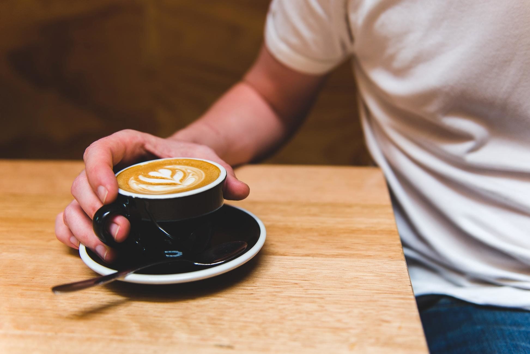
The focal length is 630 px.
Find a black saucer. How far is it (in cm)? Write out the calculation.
Position in the image: (221, 233)
Endpoints: (91, 268), (260, 222)
Size in the image = √((260 − 91)² + (268 − 222)²) = 175 px
Actual size ≈ 13.9 cm
Depth = focal length × actual size ÷ size in the image = 630 × 13.9 ÷ 175 = 50.0 cm
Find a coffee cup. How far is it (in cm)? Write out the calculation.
Position in the image: (164, 206)
Endpoints: (98, 237), (225, 177)
Size in the image = √((225 − 98)² + (237 − 177)²) = 140 px
Actual size ≈ 10.4 cm
Depth = focal length × actual size ÷ size in the image = 630 × 10.4 ÷ 140 = 46.8 cm
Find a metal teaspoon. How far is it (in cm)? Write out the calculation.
Position in the image: (197, 260)
Endpoints: (51, 290), (245, 247)
Size in the image = √((245 − 51)² + (290 − 247)²) = 199 px
Actual size ≈ 14.4 cm
Depth = focal length × actual size ÷ size in the image = 630 × 14.4 ÷ 199 = 45.6 cm
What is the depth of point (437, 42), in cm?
59.5
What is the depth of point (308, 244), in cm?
52.1
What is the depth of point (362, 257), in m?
0.498
